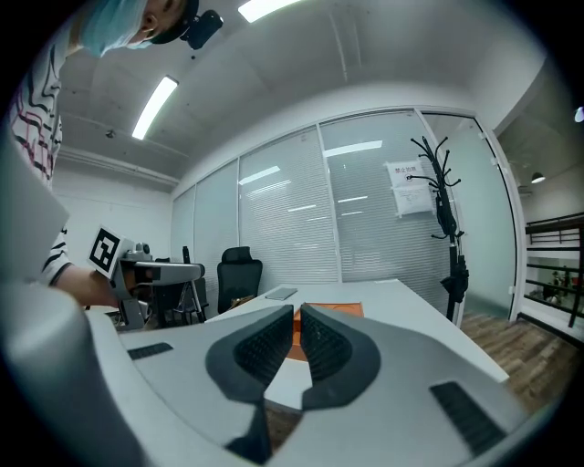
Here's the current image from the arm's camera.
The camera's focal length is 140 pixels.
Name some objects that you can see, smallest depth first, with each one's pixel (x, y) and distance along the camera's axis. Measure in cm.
white paper sign: [412, 195], 90.9 cm
gray laptop: [282, 294], 95.5 cm
black office chair: [238, 275], 130.6 cm

